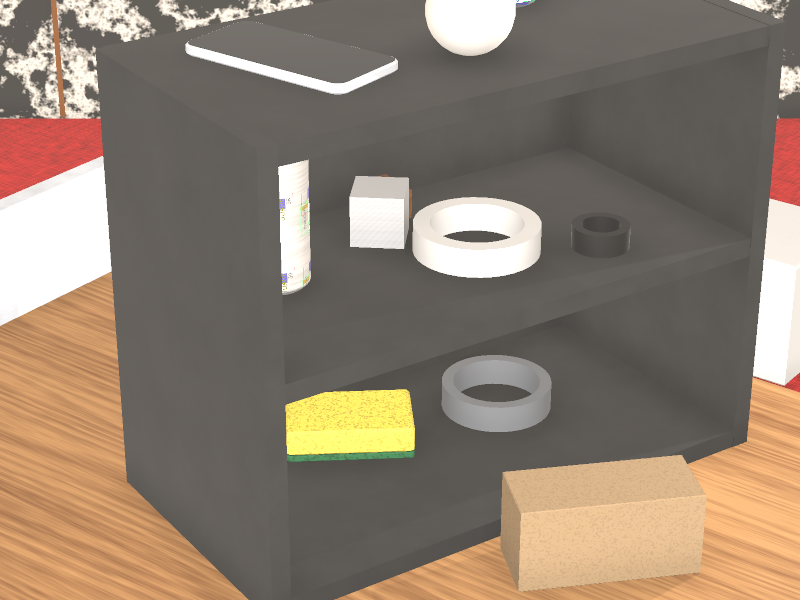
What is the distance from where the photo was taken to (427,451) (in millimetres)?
1625

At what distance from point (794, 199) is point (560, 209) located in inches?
87.61

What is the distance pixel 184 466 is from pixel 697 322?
0.466m

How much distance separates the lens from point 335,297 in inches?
58.19

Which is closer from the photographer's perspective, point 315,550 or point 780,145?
point 315,550

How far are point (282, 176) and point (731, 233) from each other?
0.391 metres

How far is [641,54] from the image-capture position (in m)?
1.434

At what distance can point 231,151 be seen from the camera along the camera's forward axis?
1.296m

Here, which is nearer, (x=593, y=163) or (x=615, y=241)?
(x=615, y=241)

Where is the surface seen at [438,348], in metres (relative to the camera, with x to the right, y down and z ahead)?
(0.028, 0.036, 1.425)

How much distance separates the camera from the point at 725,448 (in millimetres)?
1659

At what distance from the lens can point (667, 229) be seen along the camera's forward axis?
5.221 feet

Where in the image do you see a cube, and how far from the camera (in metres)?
(379, 212), 1.544 metres

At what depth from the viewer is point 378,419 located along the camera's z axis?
1.616m

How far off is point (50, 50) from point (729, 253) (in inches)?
108.21

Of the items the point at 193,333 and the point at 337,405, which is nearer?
the point at 193,333

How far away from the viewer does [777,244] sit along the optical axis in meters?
3.066

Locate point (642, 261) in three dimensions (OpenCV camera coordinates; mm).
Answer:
(193, -31, 1536)
